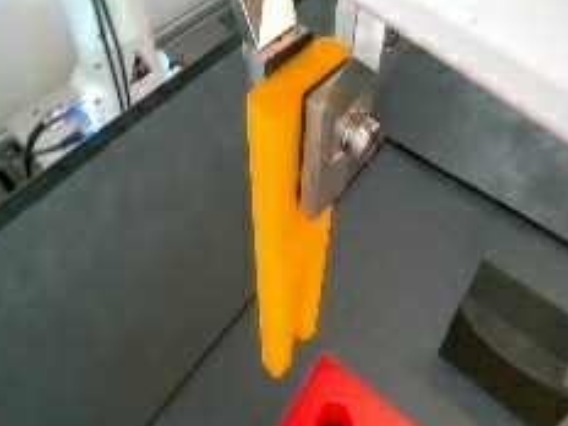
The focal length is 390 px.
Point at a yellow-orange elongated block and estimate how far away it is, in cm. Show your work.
Position in the image: (292, 250)
Edges: (269, 367), (299, 55)
Apparent size = √((299 − 269)² + (367 − 55)²) = 313 px
Actual size ≈ 14.5 cm
Depth = focal length × actual size / apparent size = 390 × 14.5 / 313 = 18.1 cm
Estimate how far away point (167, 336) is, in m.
0.43
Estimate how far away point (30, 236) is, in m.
0.36
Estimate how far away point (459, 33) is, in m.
0.07
